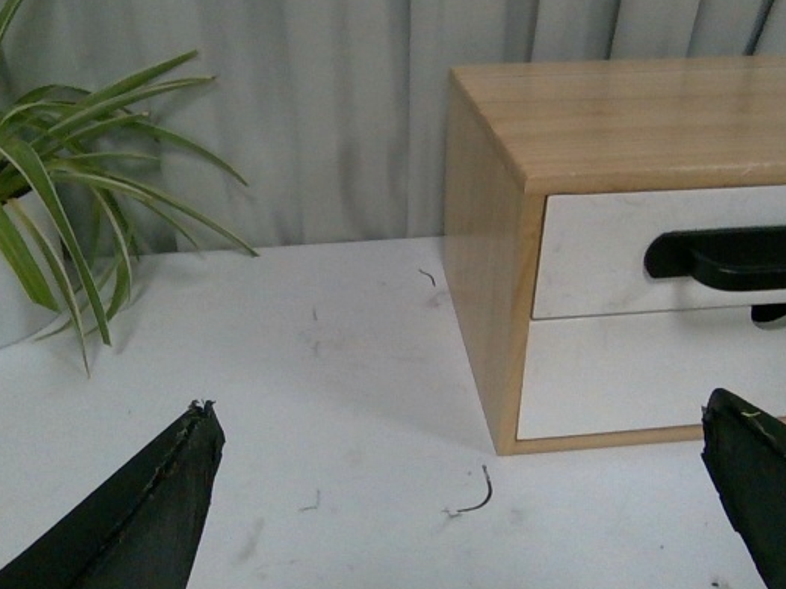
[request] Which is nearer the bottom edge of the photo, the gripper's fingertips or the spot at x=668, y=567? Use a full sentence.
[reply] The spot at x=668, y=567 is closer to the bottom edge than the gripper's fingertips.
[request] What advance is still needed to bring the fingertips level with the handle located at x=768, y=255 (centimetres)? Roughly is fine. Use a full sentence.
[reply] Along the tool axis, the handle located at x=768, y=255 sits beyond the tool tip by 20 cm.
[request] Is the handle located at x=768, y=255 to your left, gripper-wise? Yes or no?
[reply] No
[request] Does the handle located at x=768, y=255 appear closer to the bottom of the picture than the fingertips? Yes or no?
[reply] No.
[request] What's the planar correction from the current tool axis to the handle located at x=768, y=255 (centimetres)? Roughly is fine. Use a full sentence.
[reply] To center the handle located at x=768, y=255 on the tool axis, the gripper moves 19 cm right and 8 cm down.
